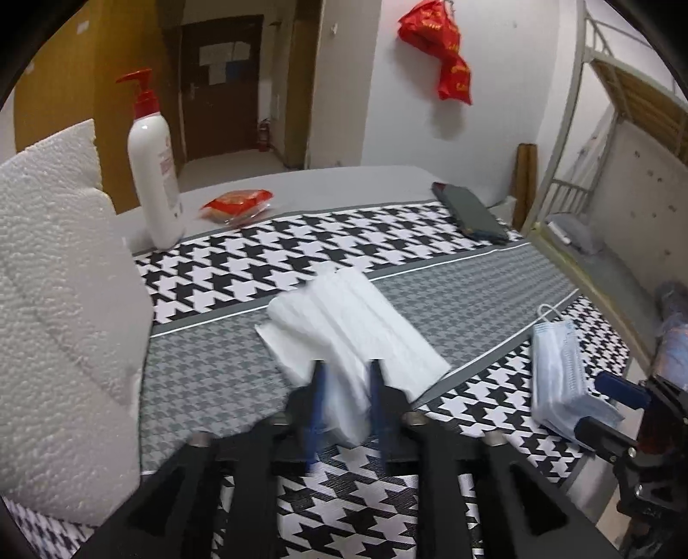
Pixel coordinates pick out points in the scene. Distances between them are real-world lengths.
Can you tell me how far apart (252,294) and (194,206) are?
209 millimetres

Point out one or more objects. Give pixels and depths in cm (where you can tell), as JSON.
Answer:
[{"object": "red packet", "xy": [236, 204], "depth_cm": 26.7}, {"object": "white foam block", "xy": [56, 301]}, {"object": "pump bottle", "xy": [152, 171], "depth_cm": 17.9}, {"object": "houndstooth cloth", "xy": [267, 262], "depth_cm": 23.7}]

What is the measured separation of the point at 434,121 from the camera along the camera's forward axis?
1.149m

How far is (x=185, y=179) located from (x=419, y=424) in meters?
3.155

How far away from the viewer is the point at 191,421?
0.424 feet

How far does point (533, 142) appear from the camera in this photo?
147.8cm

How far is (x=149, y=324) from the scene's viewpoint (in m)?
0.164

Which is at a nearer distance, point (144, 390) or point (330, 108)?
point (144, 390)

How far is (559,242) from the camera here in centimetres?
97.5

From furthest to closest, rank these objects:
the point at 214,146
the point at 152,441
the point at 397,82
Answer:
1. the point at 214,146
2. the point at 397,82
3. the point at 152,441

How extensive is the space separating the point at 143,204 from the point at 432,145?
1498mm

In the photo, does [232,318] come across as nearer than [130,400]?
No

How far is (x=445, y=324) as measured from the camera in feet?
0.665

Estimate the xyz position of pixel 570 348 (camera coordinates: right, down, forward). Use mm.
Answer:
(179, 39, 152)

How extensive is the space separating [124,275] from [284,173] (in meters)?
0.332

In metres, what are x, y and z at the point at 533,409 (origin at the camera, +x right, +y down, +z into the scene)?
(0.137, 0.081, 0.147)

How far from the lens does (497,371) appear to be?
174mm

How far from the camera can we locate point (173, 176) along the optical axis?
0.221m
